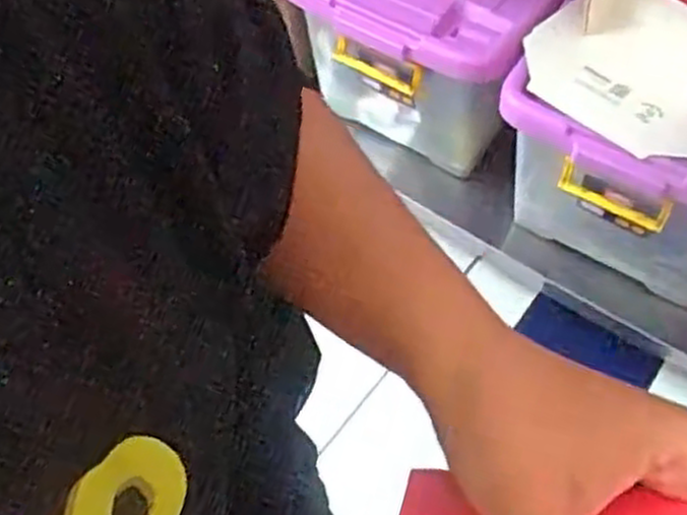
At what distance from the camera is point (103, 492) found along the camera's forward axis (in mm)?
215

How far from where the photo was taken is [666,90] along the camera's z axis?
0.902 meters

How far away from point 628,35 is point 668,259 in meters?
0.290

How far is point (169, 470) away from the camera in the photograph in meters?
0.232

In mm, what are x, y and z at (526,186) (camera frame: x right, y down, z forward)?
(253, -99, 1060)

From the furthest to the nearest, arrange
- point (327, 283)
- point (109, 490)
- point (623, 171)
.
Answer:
point (623, 171) > point (327, 283) > point (109, 490)

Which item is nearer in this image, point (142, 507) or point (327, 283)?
point (142, 507)

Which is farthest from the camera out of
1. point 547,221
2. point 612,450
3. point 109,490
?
point 547,221

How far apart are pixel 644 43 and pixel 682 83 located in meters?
0.070

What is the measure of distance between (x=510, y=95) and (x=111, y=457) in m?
0.809

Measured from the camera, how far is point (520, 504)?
0.248 metres

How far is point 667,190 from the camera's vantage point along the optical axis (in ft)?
2.863

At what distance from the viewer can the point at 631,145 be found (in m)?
0.916

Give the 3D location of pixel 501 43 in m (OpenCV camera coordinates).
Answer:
(0.210, -0.285, 1.009)

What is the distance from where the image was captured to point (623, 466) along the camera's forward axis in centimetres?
24.3

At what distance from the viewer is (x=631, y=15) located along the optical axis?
912mm

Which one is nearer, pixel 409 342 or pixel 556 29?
pixel 409 342

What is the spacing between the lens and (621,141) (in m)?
0.922

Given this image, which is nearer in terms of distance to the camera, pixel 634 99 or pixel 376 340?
pixel 376 340

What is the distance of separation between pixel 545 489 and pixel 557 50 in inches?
32.36

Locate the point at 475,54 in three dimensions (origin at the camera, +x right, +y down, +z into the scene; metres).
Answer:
(0.166, -0.257, 0.962)

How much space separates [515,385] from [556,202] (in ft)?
2.681

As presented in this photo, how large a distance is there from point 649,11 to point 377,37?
0.342 m
